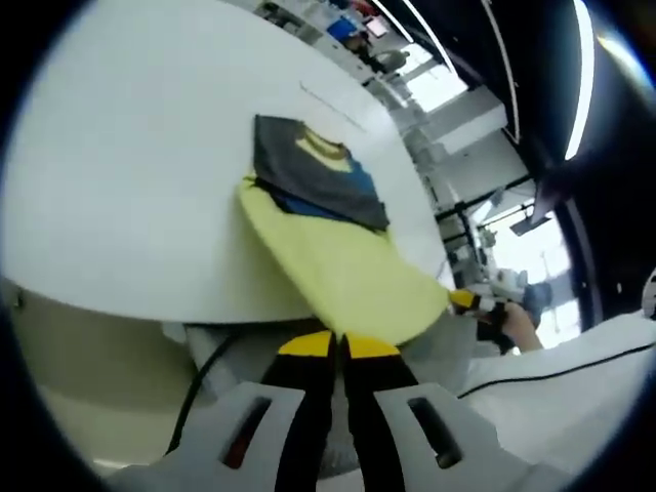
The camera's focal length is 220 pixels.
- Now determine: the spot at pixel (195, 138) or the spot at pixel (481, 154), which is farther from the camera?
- The spot at pixel (481, 154)
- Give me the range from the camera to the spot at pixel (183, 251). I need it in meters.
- 0.177 metres
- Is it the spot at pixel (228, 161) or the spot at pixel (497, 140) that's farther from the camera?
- The spot at pixel (497, 140)
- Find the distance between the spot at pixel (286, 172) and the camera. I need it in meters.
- 0.298 metres
